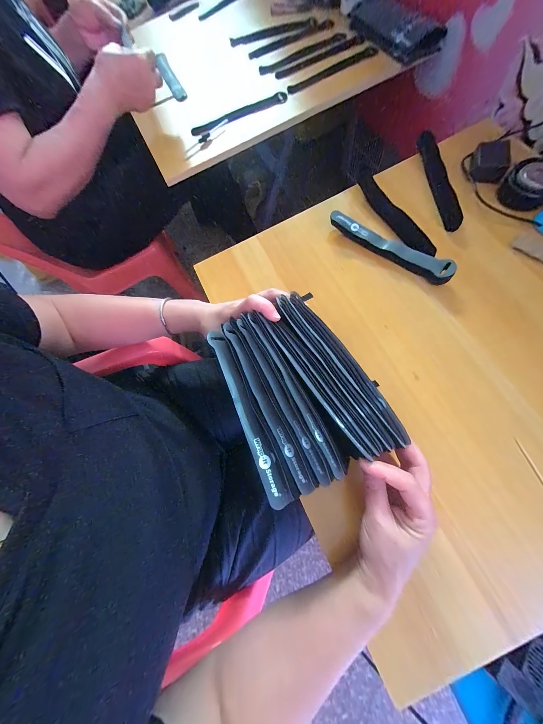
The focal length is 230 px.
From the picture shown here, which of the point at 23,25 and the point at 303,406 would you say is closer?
the point at 303,406

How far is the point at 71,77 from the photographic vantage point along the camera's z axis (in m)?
0.516

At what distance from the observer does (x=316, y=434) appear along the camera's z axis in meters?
0.231

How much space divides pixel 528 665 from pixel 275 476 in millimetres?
360

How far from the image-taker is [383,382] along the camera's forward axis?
0.311 meters

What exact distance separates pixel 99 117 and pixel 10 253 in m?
0.453

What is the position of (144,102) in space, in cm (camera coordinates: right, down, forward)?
(-26.9, -54.9, 48.8)

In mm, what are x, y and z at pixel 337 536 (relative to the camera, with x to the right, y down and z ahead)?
(79, 208, 276)

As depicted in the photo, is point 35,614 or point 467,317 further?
point 467,317

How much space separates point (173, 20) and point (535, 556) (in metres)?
1.486

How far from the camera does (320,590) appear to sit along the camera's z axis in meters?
0.238

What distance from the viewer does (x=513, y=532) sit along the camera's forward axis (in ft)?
0.830

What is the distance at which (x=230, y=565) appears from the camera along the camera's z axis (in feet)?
1.075

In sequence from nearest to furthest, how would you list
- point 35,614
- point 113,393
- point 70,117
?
point 35,614 < point 113,393 < point 70,117

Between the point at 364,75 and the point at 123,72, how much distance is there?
0.490 m

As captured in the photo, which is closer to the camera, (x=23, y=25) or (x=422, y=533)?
(x=422, y=533)

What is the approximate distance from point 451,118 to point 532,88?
15.6 centimetres

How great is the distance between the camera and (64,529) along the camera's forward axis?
266 mm

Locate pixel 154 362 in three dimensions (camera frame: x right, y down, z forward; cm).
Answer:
(-21.1, 0.1, 41.8)

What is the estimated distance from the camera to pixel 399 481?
20.3 centimetres

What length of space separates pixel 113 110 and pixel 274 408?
68.2 cm

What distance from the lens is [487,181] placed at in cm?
39.5

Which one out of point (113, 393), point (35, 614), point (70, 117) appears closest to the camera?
point (35, 614)
